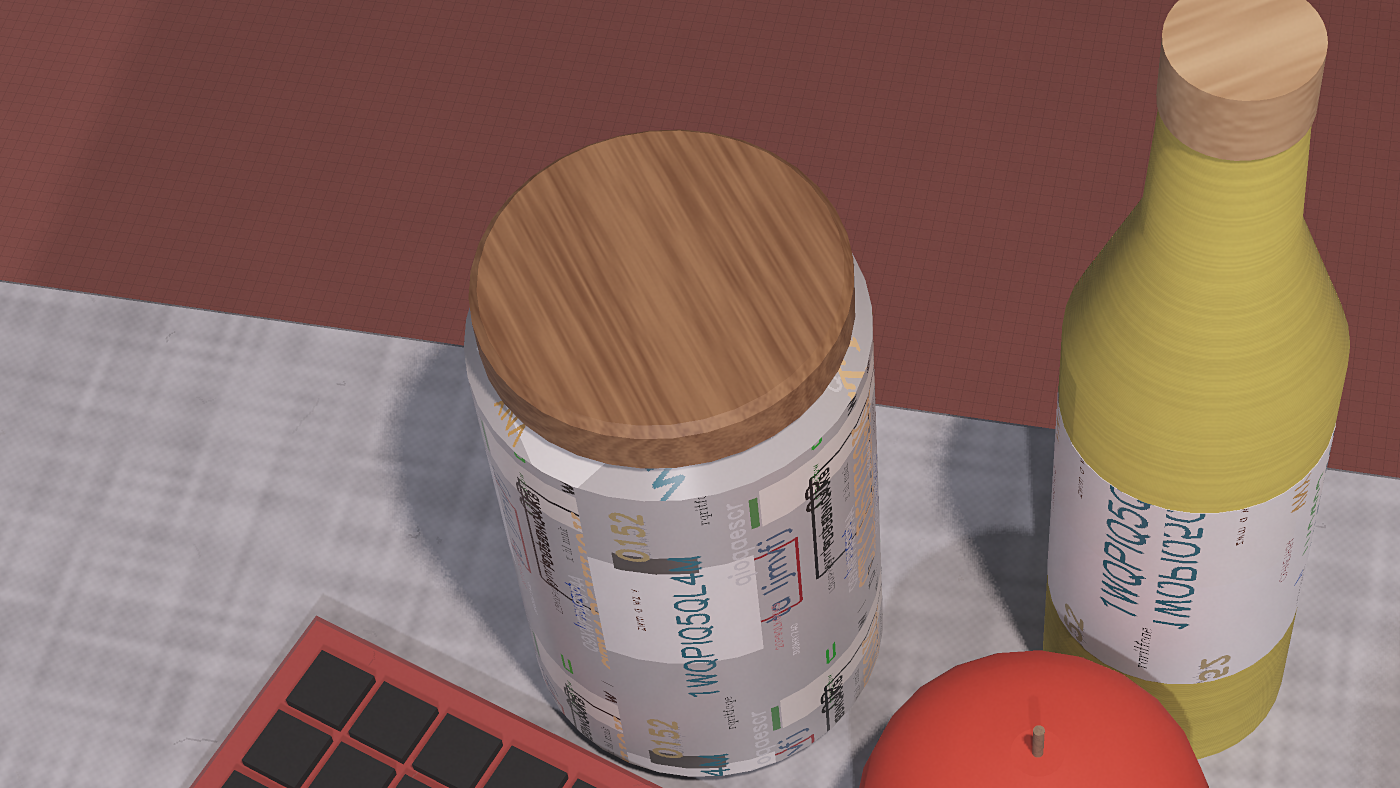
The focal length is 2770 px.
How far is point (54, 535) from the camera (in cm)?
74.2
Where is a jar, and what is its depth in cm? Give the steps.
Position in the image: (683, 446)
Endpoints: (488, 460), (876, 446)
Span in the image = sqrt((876 - 488)^2 + (460 - 446)^2) = 388 px
Physical span: about 8.6 cm
Depth = focal length * physical span / span in the image = 2770 * 8.6 / 388 = 61.4 cm
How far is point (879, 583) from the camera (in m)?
0.677
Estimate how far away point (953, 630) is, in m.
0.706
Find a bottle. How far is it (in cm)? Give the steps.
Position in the image: (1202, 384)
Endpoints: (1060, 366), (1343, 385)
Span in the image = sqrt((1343 - 1060)^2 + (385 - 366)^2) = 284 px
Physical span: about 5.8 cm
Depth = focal length * physical span / span in the image = 2770 * 5.8 / 284 = 56.6 cm
